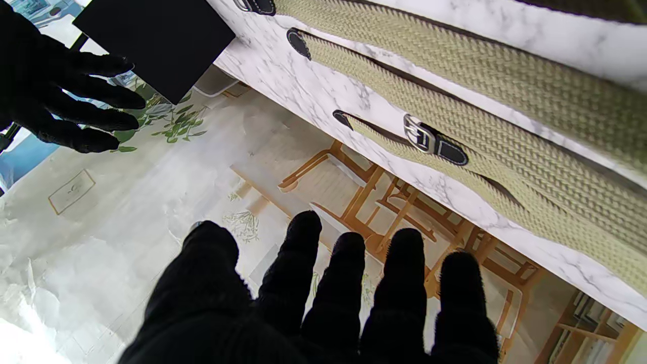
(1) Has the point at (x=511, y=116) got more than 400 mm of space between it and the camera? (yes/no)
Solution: no
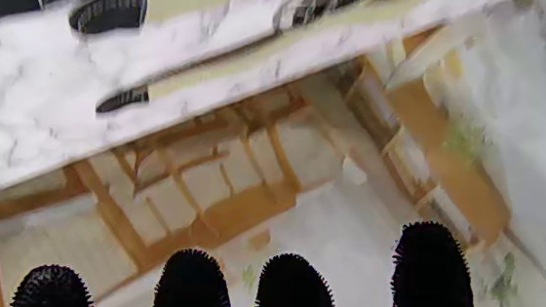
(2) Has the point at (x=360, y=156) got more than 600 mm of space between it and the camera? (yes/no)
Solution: yes
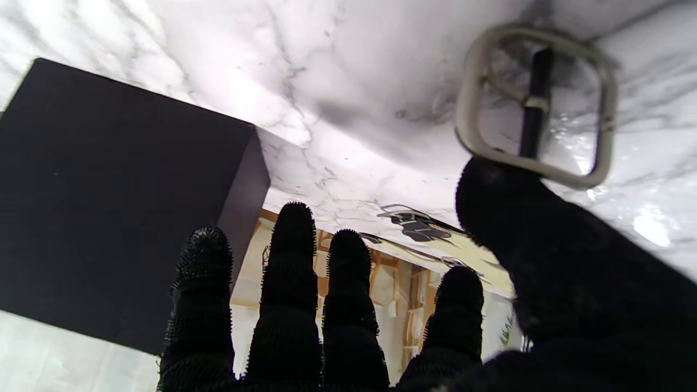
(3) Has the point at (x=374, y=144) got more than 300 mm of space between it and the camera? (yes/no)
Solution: no
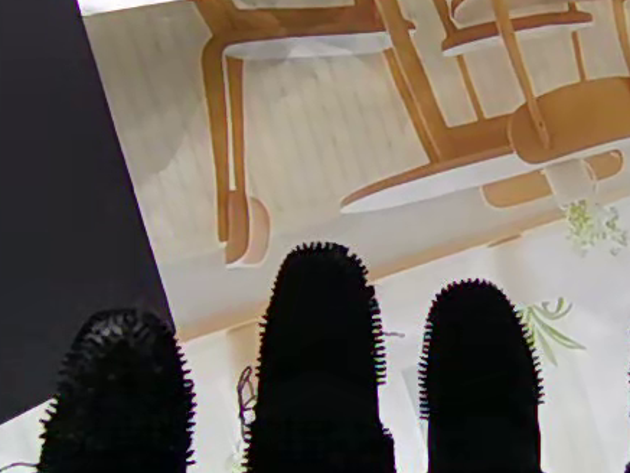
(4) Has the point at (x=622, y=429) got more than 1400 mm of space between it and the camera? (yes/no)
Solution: no
